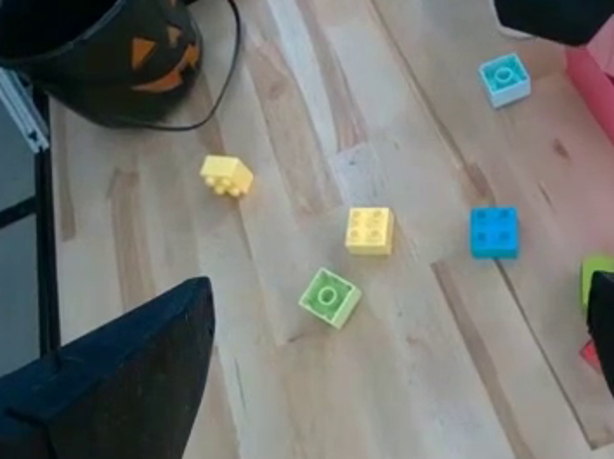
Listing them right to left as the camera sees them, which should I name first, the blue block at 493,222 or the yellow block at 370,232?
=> the blue block
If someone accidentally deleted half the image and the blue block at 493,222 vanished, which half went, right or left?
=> right
